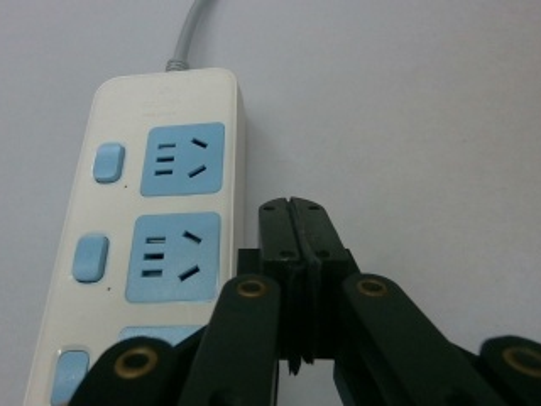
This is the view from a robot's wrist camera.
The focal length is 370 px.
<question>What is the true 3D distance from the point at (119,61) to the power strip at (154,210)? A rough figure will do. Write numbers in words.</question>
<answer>Five inches.</answer>
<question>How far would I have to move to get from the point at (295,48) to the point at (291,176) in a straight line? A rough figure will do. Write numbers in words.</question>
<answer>Three inches.</answer>
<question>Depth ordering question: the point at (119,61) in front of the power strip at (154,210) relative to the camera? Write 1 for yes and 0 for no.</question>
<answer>0</answer>
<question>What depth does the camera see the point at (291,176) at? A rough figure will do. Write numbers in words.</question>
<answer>Seven inches.</answer>
